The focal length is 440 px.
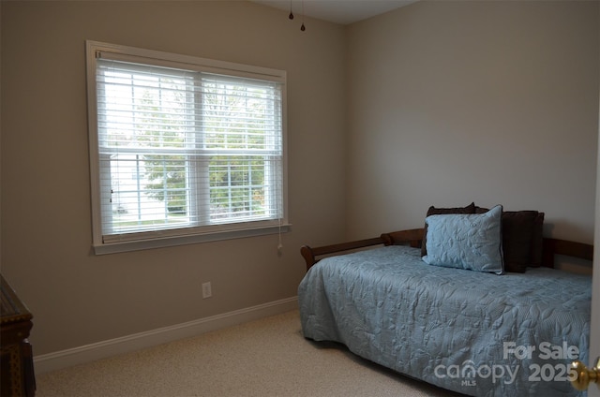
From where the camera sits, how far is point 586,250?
8.54ft

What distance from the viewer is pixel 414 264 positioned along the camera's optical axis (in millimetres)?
2875

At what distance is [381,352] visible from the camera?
263 cm

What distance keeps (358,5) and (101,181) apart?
2371 millimetres

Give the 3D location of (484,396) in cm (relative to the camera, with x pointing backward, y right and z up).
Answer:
(-218, 91, -97)

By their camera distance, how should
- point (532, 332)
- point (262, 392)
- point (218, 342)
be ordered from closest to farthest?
1. point (532, 332)
2. point (262, 392)
3. point (218, 342)

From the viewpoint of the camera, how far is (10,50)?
8.28ft

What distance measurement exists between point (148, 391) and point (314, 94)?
2644 millimetres

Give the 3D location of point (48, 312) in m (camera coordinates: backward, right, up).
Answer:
(-2.71, -1.54, -0.70)

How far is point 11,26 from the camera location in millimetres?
2516

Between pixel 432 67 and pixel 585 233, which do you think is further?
pixel 432 67

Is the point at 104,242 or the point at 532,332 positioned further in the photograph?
the point at 104,242

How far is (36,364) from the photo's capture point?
267 centimetres

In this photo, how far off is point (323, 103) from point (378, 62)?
0.58m

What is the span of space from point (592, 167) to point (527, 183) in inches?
15.1

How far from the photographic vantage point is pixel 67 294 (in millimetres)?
2773

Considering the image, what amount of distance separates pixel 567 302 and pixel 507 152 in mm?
1253

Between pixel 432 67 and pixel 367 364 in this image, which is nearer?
pixel 367 364

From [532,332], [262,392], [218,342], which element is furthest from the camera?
[218,342]

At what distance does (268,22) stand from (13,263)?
8.16 ft

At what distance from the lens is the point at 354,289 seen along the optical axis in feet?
9.22

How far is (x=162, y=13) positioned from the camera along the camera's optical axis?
304 cm

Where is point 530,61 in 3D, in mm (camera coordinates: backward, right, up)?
(-2857, 1482, 884)
